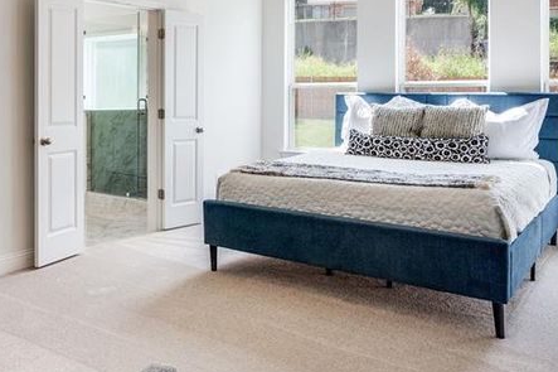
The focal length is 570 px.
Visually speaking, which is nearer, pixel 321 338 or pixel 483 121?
pixel 321 338

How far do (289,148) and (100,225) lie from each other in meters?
2.19

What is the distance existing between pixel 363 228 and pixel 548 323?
1.11 meters

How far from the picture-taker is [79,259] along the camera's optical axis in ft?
14.6

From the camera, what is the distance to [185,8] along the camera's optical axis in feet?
17.5

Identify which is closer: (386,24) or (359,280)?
(359,280)

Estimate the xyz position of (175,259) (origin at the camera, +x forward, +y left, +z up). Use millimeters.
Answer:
(4515, 811, -551)

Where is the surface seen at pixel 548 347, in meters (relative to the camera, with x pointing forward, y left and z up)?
(3.05, -1.33, -0.78)

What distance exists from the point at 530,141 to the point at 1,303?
13.2 ft

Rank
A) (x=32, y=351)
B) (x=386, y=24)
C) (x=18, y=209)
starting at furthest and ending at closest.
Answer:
(x=386, y=24) > (x=18, y=209) > (x=32, y=351)

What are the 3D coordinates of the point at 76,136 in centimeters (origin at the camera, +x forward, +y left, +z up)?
(441, 160, 39)

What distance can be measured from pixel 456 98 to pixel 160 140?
2.73 metres

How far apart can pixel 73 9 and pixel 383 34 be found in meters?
3.00

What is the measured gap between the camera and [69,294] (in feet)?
12.1

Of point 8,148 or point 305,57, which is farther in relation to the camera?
point 305,57

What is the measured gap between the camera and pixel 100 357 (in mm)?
2860

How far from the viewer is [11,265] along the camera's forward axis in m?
4.13

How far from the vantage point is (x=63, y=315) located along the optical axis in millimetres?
3355

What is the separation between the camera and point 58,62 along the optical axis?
4.16 meters

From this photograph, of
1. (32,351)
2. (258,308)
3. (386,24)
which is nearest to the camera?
(32,351)

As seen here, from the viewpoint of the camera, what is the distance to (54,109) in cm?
419

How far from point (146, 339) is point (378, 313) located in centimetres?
132

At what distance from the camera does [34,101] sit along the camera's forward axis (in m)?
4.07
